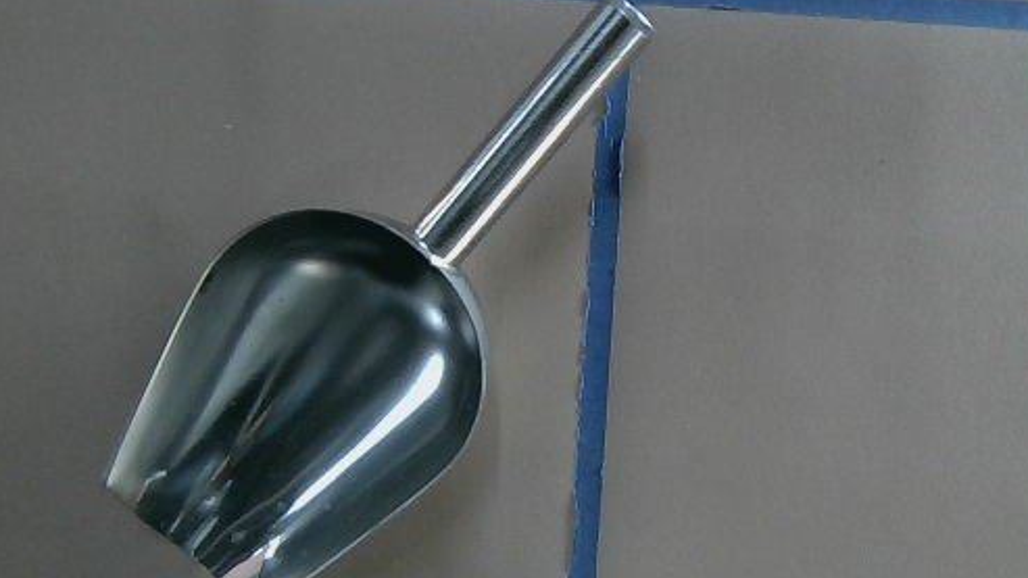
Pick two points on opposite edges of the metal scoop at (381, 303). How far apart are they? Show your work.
True size ≈ 22.8 cm
Opposite edges: (182, 546), (626, 4)
Apparent size = sqrt((626 - 182)^2 + (546 - 4)^2) = 701 px
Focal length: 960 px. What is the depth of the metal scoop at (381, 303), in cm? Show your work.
Depth = focal length * true size / apparent size = 960 * 22.8 / 701 = 31.2 cm
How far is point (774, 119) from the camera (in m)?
0.338
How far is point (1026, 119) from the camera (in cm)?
33.9
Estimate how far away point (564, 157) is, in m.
0.338
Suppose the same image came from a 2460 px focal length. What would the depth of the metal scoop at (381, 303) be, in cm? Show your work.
Depth = focal length * true size / apparent size = 2460 * 22.8 / 701 = 80.0 cm
